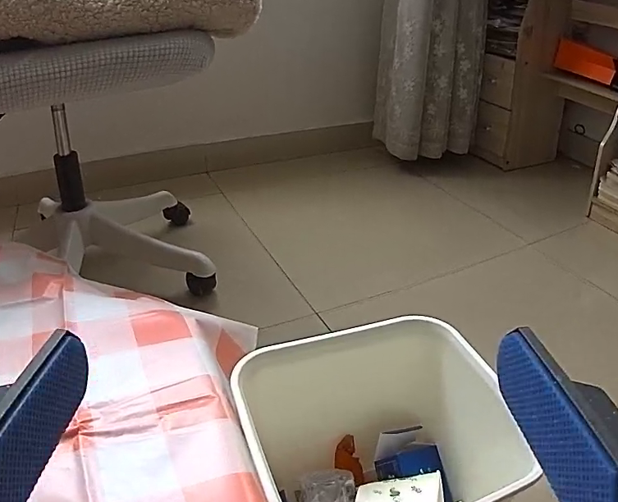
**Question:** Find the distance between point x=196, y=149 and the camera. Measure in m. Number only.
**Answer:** 1.490

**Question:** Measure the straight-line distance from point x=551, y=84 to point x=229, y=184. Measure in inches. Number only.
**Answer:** 43.8

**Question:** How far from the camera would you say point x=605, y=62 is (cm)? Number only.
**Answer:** 129.0

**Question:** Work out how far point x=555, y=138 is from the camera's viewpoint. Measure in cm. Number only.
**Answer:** 163.5

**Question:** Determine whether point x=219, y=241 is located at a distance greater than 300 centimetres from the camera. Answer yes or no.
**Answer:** No

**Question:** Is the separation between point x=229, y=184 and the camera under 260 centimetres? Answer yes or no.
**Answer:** Yes

